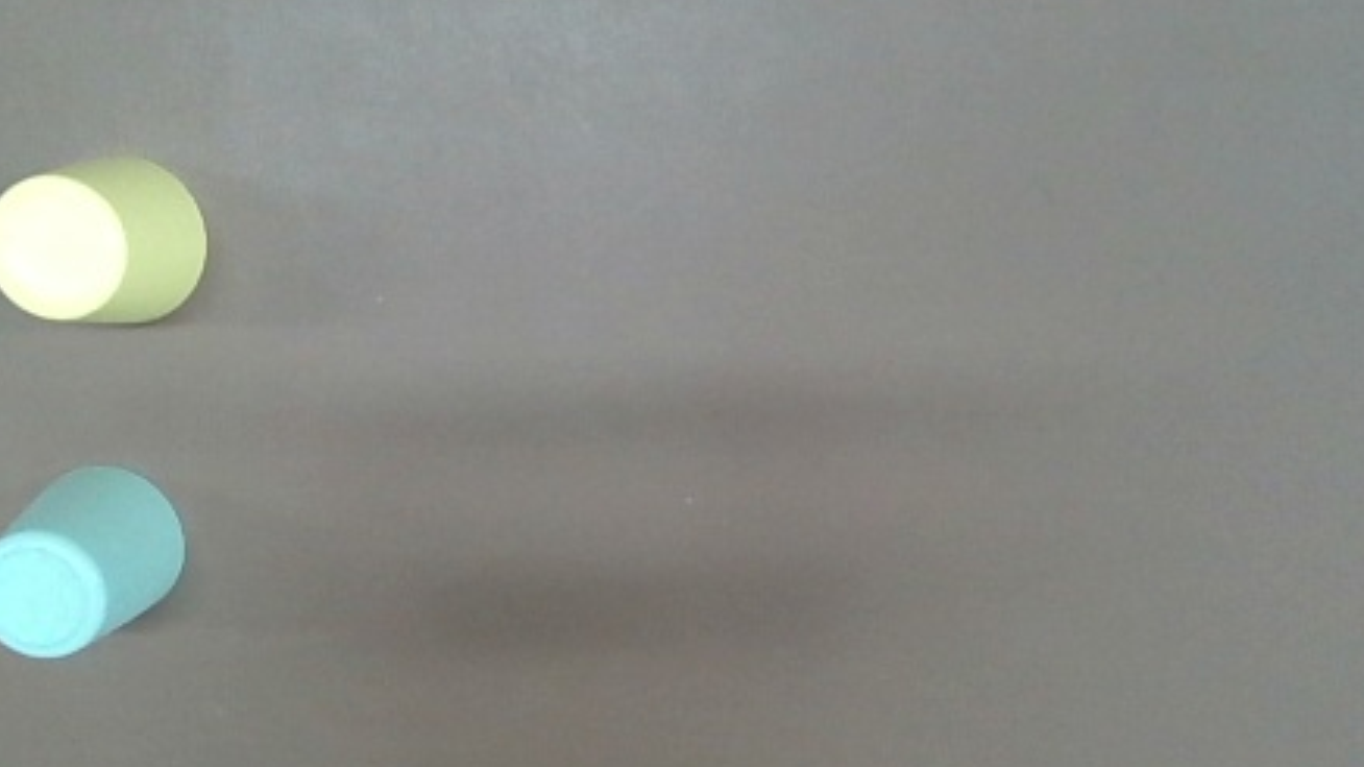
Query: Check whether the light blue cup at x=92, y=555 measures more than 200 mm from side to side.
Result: No
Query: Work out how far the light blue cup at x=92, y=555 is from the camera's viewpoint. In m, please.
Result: I'd estimate 0.51 m.
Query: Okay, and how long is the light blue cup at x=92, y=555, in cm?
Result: close to 10 cm
